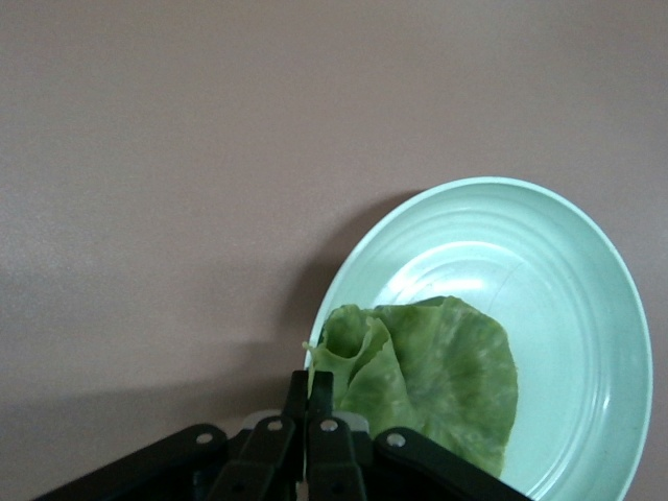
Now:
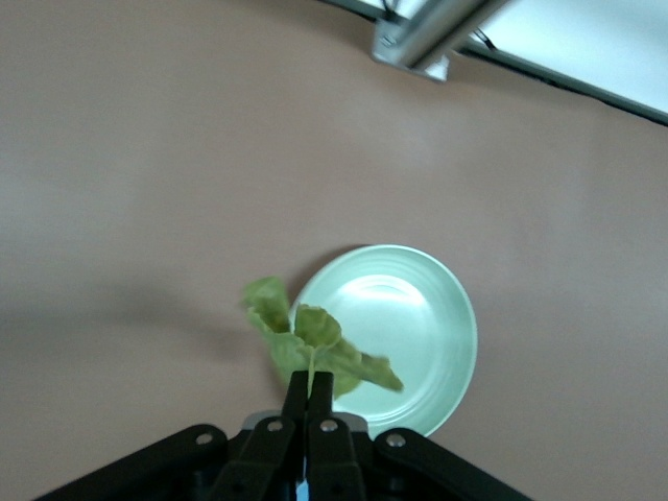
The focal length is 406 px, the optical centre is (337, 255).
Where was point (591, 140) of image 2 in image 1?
out of view
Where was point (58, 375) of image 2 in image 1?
out of view
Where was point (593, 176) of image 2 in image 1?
out of view
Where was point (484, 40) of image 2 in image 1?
out of view
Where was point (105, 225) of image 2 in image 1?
out of view
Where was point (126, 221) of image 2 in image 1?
out of view
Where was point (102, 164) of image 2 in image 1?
out of view
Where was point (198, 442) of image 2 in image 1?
on the gripper
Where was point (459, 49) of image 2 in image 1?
out of view
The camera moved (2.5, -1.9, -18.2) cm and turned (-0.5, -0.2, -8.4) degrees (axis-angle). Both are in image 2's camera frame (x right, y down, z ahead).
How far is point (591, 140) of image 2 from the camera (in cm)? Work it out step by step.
Same point in image 1: out of view, so can't triangulate
Estimated depth: about 49.0 cm
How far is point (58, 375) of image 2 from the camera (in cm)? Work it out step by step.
Same point in image 1: out of view, so can't triangulate
Estimated depth: about 32.0 cm
